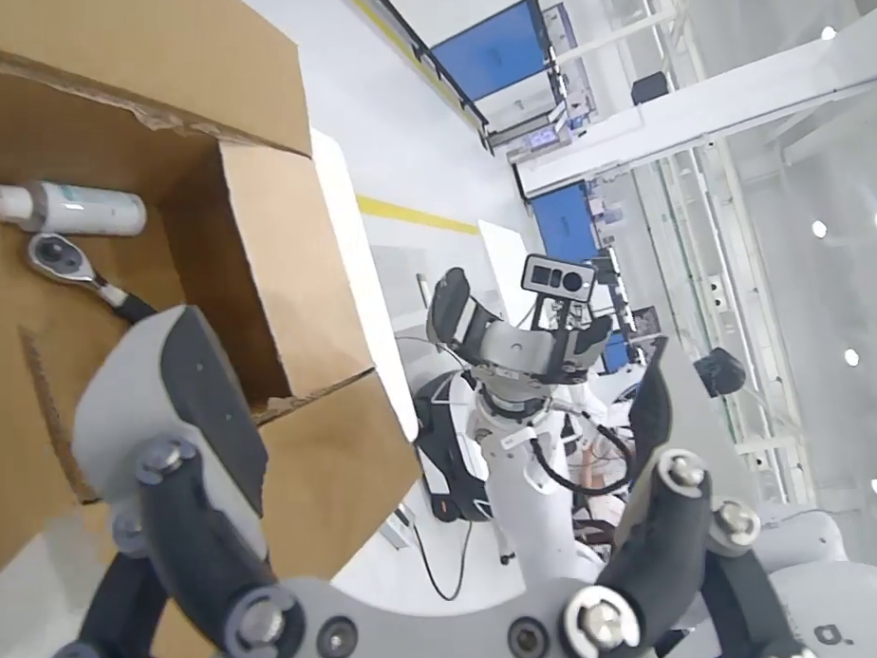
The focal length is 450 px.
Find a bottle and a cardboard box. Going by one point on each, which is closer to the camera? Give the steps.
Bottle: at (41, 206), depth ≈ 32.8 cm
Cardboard box: at (87, 57), depth ≈ 26.2 cm
Depths: 26.2 < 32.8
Answer: cardboard box
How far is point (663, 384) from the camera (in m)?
0.101
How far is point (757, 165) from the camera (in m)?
5.616
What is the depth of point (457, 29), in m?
3.734
